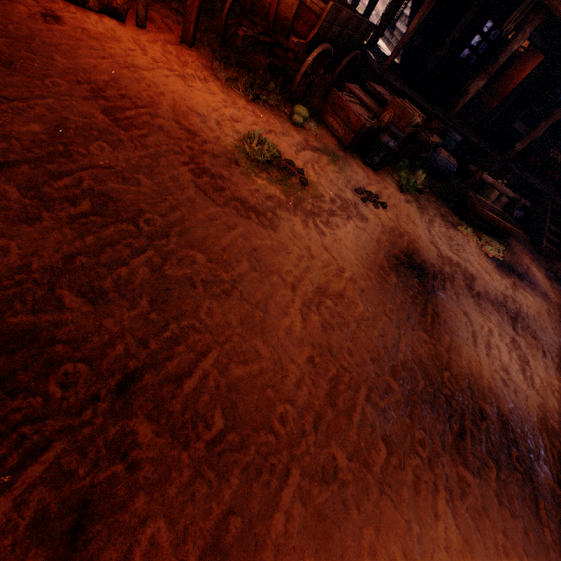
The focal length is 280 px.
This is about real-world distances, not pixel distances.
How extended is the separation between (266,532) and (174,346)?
1.27 metres

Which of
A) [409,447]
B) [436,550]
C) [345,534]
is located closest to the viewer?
[345,534]

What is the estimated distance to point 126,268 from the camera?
84.6 inches

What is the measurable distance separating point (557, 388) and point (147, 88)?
286 inches

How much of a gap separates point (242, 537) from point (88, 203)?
2.60 metres

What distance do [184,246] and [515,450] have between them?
4082 mm

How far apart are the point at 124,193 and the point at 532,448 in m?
5.14

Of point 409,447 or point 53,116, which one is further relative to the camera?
point 53,116

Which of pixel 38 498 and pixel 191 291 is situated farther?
pixel 191 291

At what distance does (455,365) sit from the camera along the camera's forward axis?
340 cm

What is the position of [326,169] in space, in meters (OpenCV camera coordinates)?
(0.78, -1.88, 4.77)

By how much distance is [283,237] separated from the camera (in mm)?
3242

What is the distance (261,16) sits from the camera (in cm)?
447

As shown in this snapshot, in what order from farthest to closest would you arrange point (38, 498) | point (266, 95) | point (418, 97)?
point (418, 97) → point (266, 95) → point (38, 498)

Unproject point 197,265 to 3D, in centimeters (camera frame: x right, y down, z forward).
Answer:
(-73, -14, 248)

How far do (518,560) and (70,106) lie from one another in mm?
5823

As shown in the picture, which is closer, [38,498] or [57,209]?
[38,498]

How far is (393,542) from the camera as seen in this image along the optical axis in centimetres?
195

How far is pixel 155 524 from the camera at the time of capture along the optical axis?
146 cm

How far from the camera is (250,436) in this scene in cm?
190

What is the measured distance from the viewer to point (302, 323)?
267cm

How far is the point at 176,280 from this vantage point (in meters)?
2.31

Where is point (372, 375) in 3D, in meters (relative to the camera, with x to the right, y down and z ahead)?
(0.89, 0.92, 2.71)
